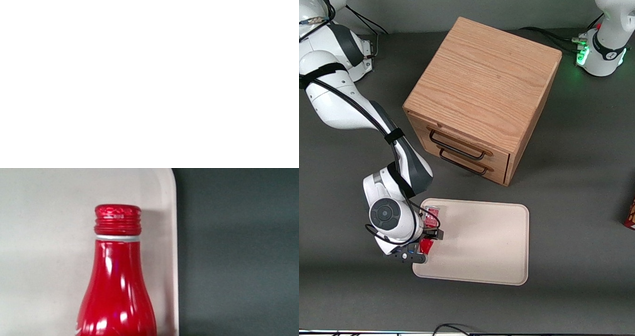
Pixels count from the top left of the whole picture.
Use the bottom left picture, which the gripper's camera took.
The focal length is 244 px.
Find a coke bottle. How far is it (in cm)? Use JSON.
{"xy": [116, 322], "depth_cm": 13.8}
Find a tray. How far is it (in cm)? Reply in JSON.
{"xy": [20, 240], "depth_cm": 18.6}
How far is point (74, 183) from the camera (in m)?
0.180
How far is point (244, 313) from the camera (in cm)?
18.5
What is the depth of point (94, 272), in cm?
14.8
